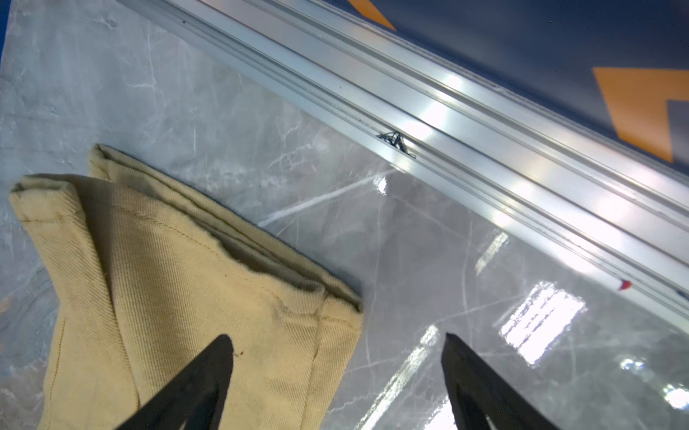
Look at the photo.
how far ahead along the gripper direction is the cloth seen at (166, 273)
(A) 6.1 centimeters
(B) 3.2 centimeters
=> (A)
